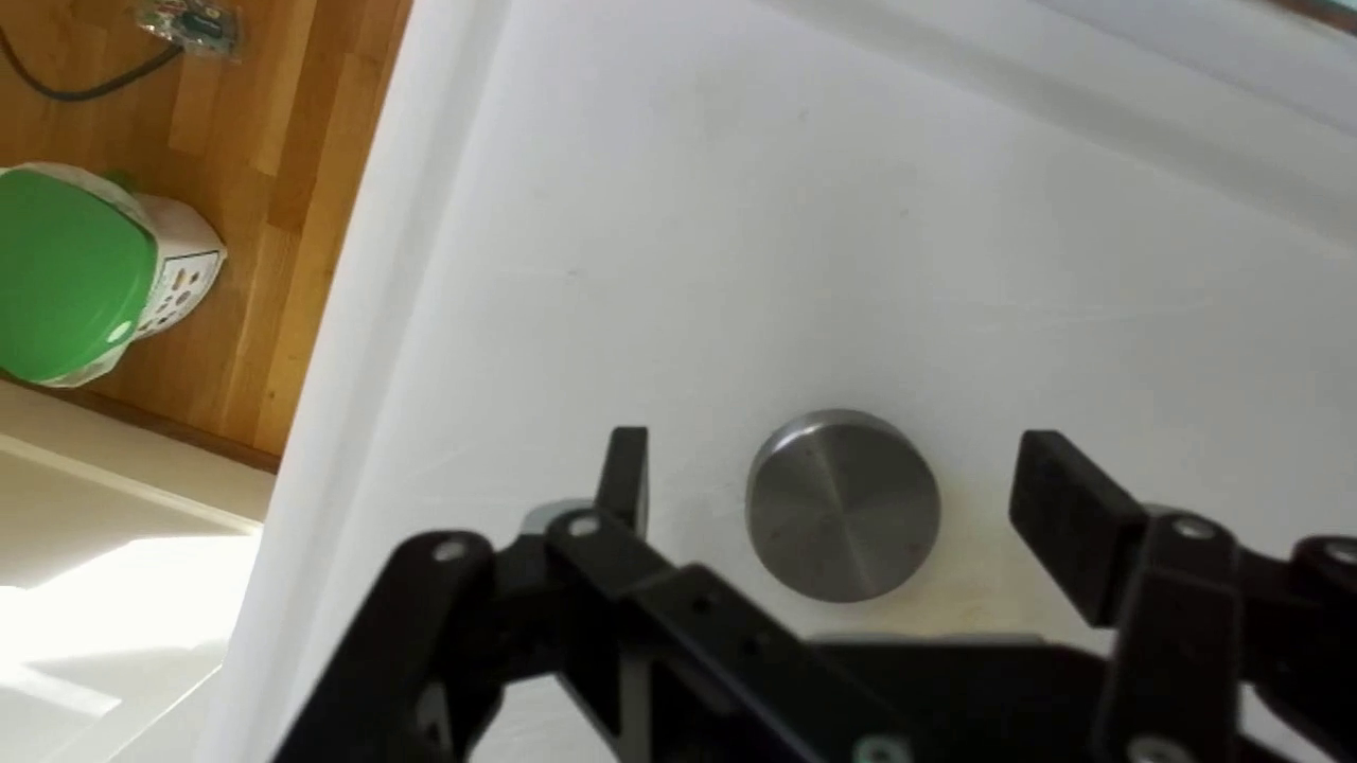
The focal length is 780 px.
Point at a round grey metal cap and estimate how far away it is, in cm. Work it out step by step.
Location: (844, 509)
Edge pixels: (745, 506), (940, 506)
Apparent span = 940 - 745 = 195 px
Real span ≈ 4.4 cm
Depth = focal length × real span / apparent span = 780 × 4.4 / 195 = 17.6 cm
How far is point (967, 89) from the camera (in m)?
0.172
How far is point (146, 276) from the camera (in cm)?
101.8
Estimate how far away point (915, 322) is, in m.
0.183
